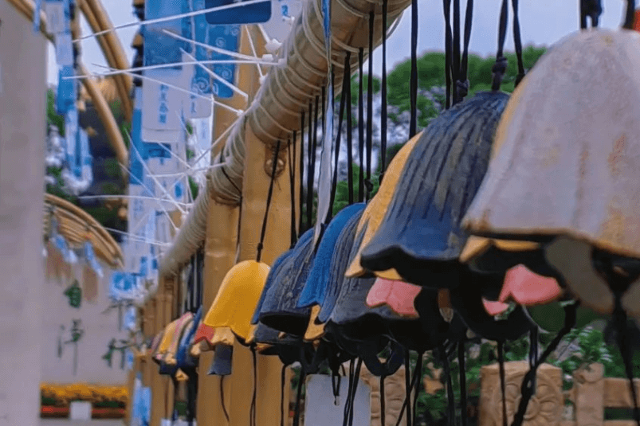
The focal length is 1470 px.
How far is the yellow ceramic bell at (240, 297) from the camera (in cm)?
316.2
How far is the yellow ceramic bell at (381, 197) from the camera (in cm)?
144.8
